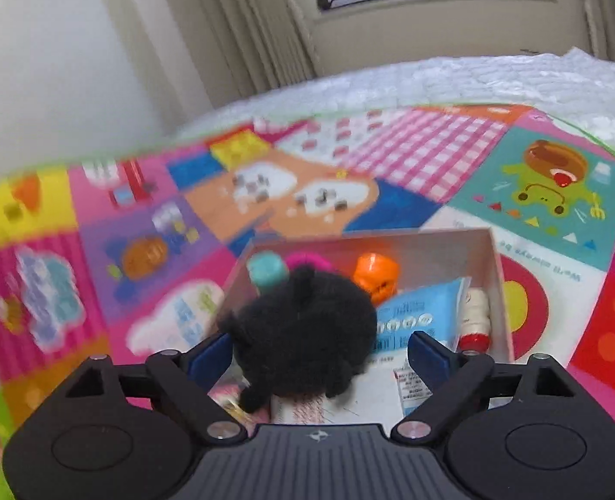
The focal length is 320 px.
the spot at (458, 287) camera distance (inches): 7.6
sensor-to-spot at (259, 493) distance (inches): 1.6
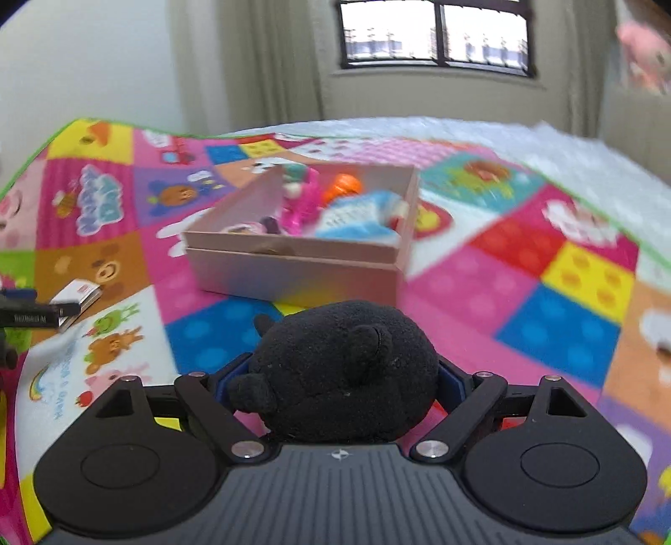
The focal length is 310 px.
the spot at (514, 468) camera distance (inches): 1.8
sensor-to-spot at (548, 92) distance (inches): 54.2
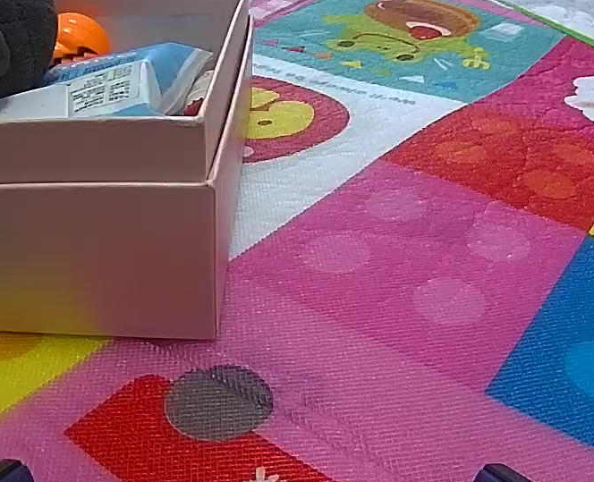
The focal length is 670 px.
the spot at (326, 35) camera distance (inches): 17.4
sensor-to-spot at (450, 360) distance (inches): 6.8
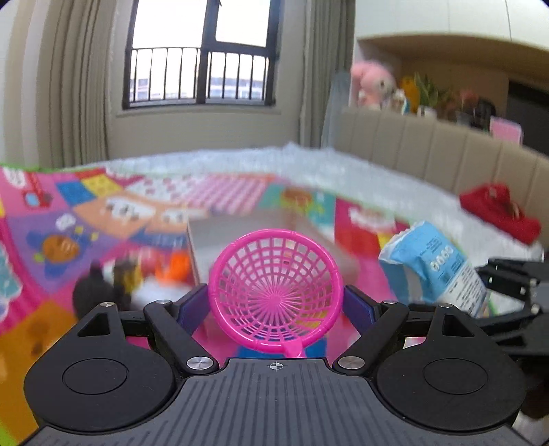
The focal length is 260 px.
the spot at (106, 91) camera distance (inches): 52.0
sensor-to-spot at (409, 415) distance (inches): 1.5
